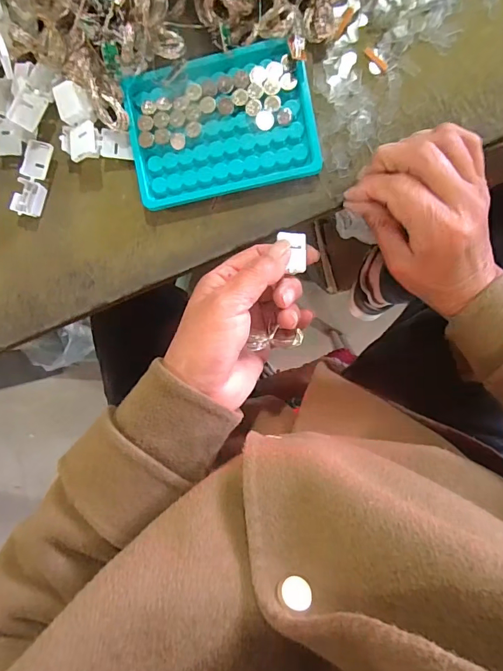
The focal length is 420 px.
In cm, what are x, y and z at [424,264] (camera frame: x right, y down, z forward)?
(11.5, -4.8, 27.8)

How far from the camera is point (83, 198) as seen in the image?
0.318 m

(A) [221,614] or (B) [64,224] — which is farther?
(B) [64,224]

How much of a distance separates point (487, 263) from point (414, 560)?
205 mm

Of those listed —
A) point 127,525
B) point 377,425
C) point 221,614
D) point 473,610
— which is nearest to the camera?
point 473,610

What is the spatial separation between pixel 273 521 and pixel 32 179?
289 millimetres

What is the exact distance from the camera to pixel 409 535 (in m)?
0.173

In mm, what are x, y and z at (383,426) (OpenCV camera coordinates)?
(107, 74, 340)

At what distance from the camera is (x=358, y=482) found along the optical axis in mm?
200

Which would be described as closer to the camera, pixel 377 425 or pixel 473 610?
pixel 473 610

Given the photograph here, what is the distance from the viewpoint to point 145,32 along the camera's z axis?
0.913 ft

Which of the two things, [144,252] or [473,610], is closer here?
[473,610]

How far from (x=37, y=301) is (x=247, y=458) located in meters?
0.211

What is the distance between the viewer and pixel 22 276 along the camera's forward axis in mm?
323

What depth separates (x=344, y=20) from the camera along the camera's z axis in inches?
11.34

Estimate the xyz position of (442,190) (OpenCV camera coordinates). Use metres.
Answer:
(0.116, -0.088, 0.255)

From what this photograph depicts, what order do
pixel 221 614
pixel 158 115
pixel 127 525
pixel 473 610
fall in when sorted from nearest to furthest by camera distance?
1. pixel 473 610
2. pixel 221 614
3. pixel 127 525
4. pixel 158 115

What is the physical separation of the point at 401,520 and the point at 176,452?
138 mm

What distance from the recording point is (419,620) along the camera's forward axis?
0.533 ft

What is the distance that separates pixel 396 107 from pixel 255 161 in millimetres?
105

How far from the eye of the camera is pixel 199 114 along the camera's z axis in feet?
0.961

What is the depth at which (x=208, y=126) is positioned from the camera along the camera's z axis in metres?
0.295

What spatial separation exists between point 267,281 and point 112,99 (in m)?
0.170
